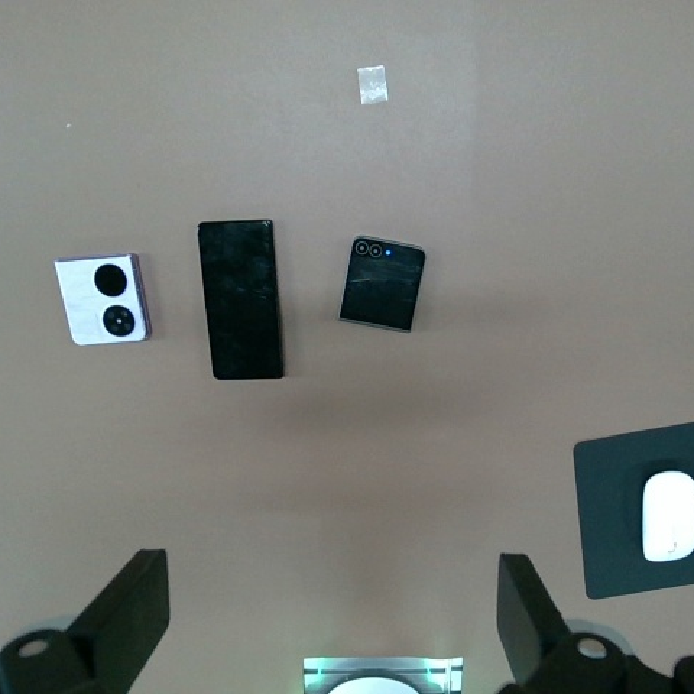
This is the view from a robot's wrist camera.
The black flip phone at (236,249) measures 7.1 centimetres across.
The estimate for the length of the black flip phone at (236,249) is 15.5 centimetres.
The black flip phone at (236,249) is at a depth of 53.1 centimetres.
